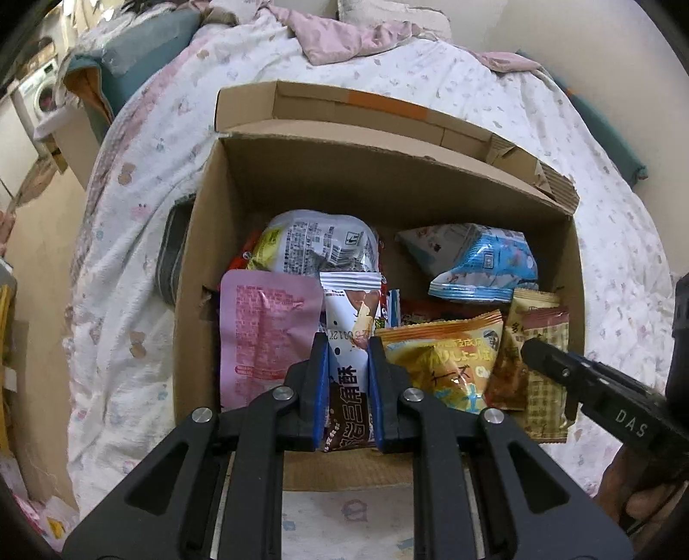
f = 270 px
Which one is more distant from the lens: the blue packet located at [482, 262] or the spot at pixel [459, 147]?
The farther one is the spot at pixel [459, 147].
Tell me the distance from the viewpoint to the pink pouch located at [262, 336]. (in cm)
That's 14.5 cm.
how far the orange crisp packet located at [448, 362] from the spot at pixel [557, 348]
(in cm)
Around 7.8 cm, point to point.
what is distance of the orange crisp packet located at [448, 362] to the camera
(in cm)
Its depth is about 13.3 cm.
In terms of depth, which comes first from the camera: the spot at pixel [511, 296] or the spot at pixel [208, 247]?
Pretty sure it's the spot at pixel [208, 247].
Out of the white packet located at [318, 241] and the spot at pixel [339, 208], which is closer in?
The white packet located at [318, 241] is nearer the lens.
So how far away from us is the open cardboard box located at [387, 181] in this picture (cm)?
Roughly 16.5 cm.
Is the spot at pixel [507, 314] further back in the scene than the spot at pixel [557, 348]? (yes/no)
Yes
